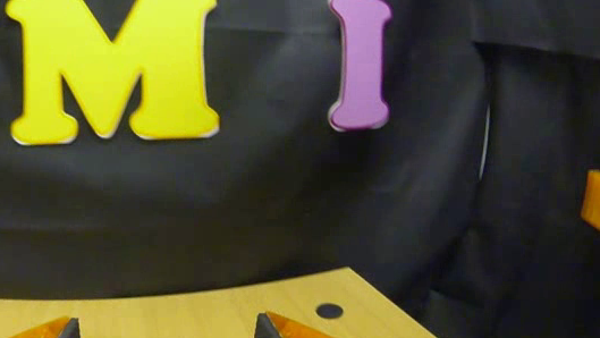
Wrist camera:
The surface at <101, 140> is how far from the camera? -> approx. 522 millimeters
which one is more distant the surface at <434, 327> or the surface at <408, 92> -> the surface at <434, 327>
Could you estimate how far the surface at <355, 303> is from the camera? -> approx. 727 millimeters
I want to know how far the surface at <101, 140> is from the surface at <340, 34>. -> approx. 502 millimeters
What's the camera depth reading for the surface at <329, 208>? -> approx. 772 millimeters
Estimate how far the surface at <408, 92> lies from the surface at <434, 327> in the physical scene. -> approx. 714 millimeters
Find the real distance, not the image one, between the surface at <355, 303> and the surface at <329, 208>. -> approx. 238 millimeters
